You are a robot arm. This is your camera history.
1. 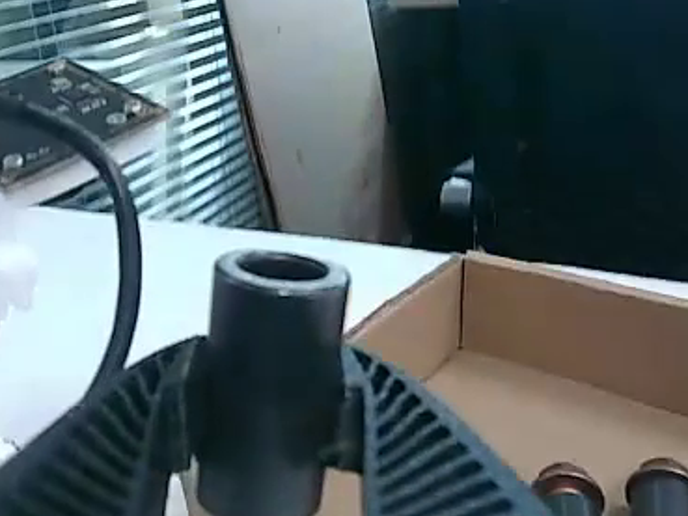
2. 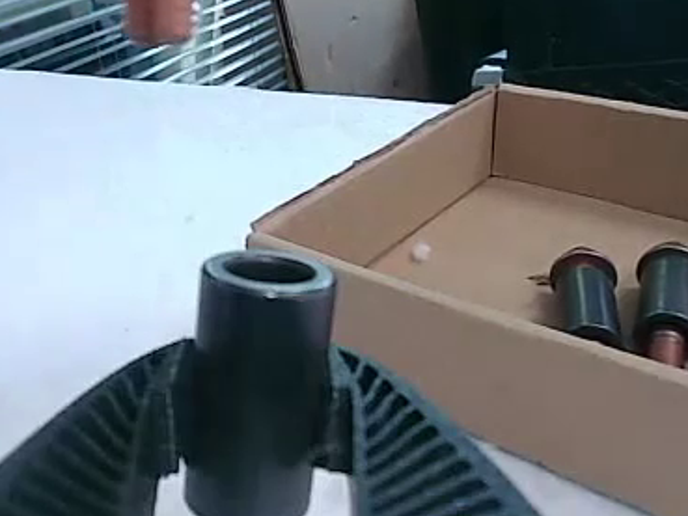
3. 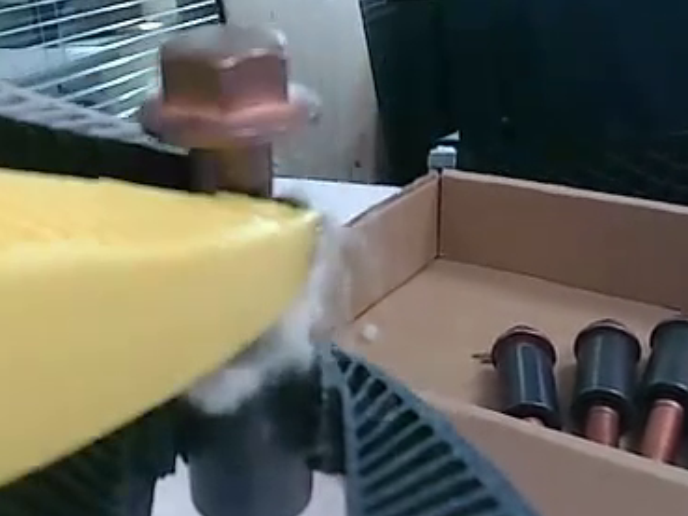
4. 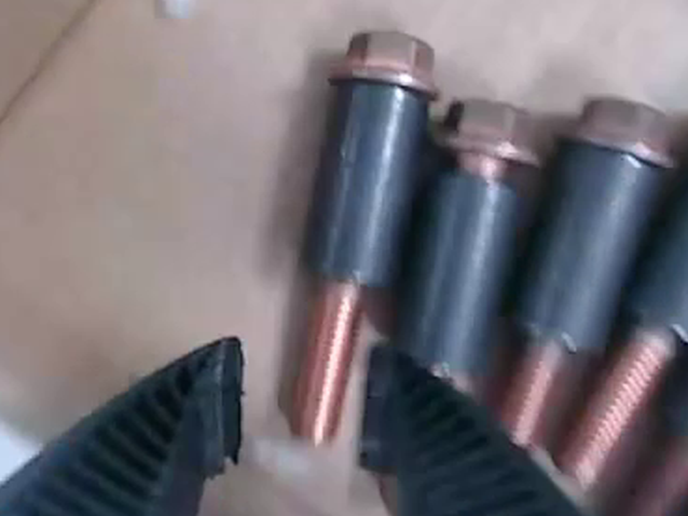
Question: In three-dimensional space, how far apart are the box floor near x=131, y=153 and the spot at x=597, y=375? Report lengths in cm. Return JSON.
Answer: {"value_cm": 10.2}

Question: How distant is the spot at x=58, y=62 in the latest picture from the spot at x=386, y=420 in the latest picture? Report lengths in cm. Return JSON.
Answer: {"value_cm": 10.2}

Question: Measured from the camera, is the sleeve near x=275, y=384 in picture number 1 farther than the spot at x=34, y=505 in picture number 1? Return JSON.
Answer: {"value": true}

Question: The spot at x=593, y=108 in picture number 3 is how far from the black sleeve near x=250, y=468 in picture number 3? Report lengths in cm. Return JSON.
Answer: {"value_cm": 66.7}

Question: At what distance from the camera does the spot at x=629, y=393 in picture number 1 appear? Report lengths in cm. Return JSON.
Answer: {"value_cm": 31.2}

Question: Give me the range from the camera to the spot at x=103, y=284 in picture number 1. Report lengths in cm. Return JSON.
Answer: {"value_cm": 47.1}

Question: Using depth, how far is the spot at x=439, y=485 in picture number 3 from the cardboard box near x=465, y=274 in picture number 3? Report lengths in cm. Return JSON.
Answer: {"value_cm": 28.2}

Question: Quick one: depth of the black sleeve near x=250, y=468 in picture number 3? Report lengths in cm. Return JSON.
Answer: {"value_cm": 12.0}

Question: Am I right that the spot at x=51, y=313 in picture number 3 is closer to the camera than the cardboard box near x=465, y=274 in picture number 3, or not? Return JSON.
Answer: {"value": true}

